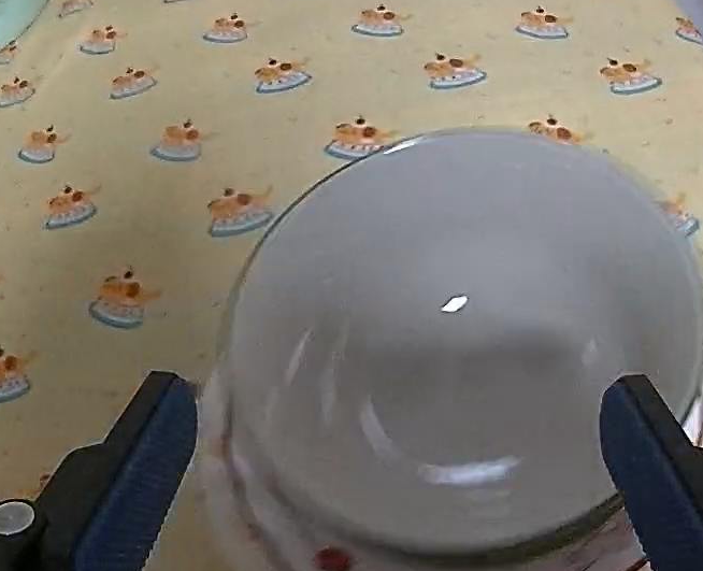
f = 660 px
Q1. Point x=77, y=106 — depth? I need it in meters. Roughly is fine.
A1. 0.45

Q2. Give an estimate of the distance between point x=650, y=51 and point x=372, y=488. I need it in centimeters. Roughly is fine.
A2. 37

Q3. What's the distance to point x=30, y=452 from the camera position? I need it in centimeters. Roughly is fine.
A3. 30

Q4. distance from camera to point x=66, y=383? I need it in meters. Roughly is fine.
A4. 0.32

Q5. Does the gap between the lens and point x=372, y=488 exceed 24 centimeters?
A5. no

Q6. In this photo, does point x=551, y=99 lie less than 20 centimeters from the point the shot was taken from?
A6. no

